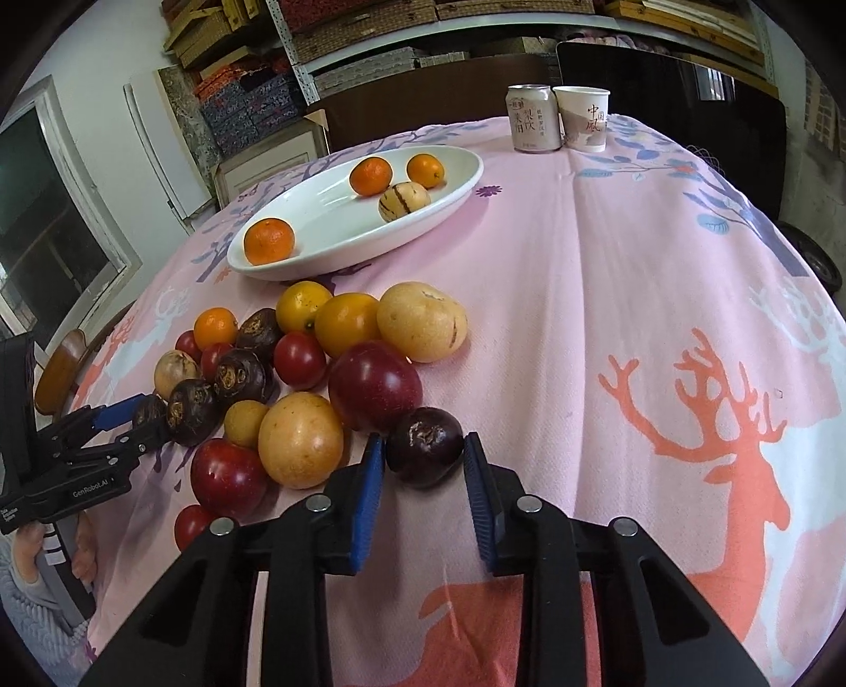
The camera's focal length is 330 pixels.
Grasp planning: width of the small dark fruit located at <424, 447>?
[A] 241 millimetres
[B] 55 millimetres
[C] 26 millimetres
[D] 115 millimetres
C
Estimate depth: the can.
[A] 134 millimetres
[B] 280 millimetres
B
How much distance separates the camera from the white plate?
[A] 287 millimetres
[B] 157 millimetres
A
